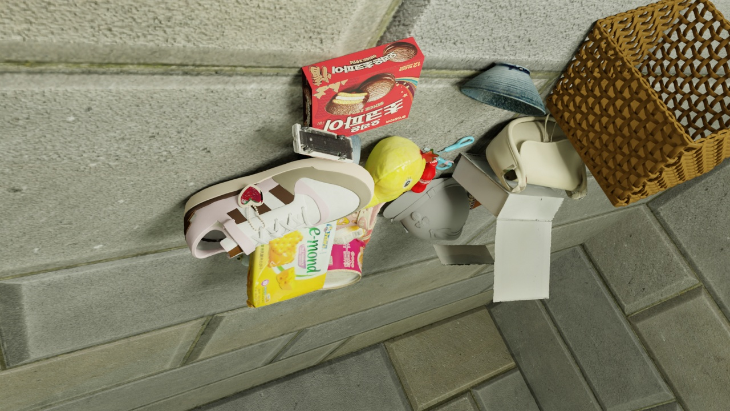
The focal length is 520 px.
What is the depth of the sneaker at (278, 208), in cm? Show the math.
Opposite edges: (185, 233), (372, 178)
Real size parallel to the image plane ≈ 28.6 cm
Size in pixels = √((372 − 185)² + (233 − 178)²) = 195 px
Distance from the camera = focal length × real size ÷ size in pixels = 520 × 28.6 ÷ 195 = 76.3 cm
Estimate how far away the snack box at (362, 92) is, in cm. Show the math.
Opposite edges: (303, 102), (421, 69)
Real size parallel to the image plane ≈ 16.7 cm
Size in pixels = √((421 − 303)² + (102 − 69)²) = 123 px
Distance from the camera = focal length × real size ÷ size in pixels = 520 × 16.7 ÷ 123 = 70.6 cm
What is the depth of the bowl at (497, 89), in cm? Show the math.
Opposite edges: (460, 89), (546, 113)
Real size parallel to the image plane ≈ 13.9 cm
Size in pixels = √((546 − 460)² + (113 − 89)²) = 89 px
Distance from the camera = focal length × real size ÷ size in pixels = 520 × 13.9 ÷ 89 = 81.2 cm
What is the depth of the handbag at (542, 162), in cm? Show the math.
Opposite edges: (486, 159), (581, 159)
Real size parallel to the image plane ≈ 18.7 cm
Size in pixels = 581 − 486 = 95 px
Distance from the camera = focal length × real size ÷ size in pixels = 520 × 18.7 ÷ 95 = 102.4 cm
